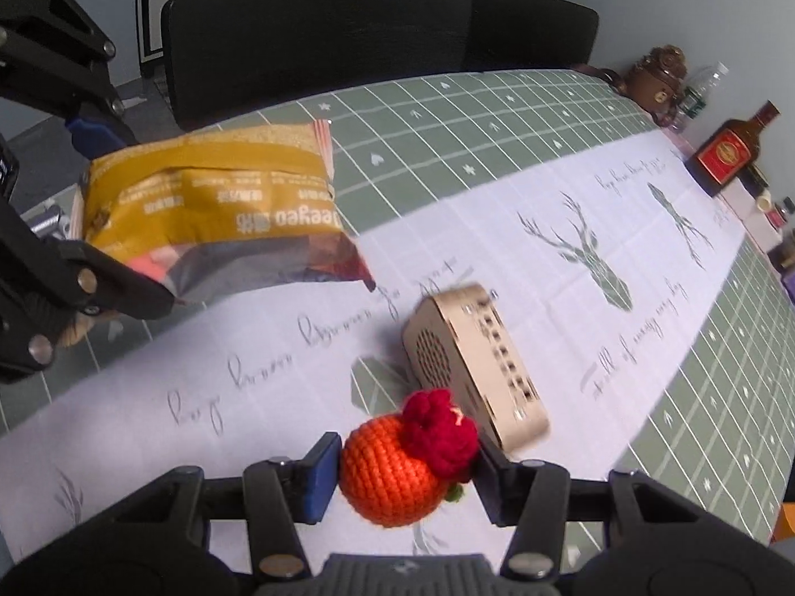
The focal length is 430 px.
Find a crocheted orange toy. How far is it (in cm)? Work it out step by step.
Position in the image: (402, 460)
Edges: (350, 502), (467, 417)
Apparent size = √((467 − 350)² + (502 − 417)²) = 145 px
Real size ≈ 4.6 cm
Distance = focal length × real size / apparent size = 430 × 4.6 / 145 = 13.6 cm
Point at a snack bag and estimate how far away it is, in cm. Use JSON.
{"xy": [210, 215], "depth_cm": 12.0}
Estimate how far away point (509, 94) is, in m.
0.541
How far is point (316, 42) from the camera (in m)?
0.383
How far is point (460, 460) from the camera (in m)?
0.125
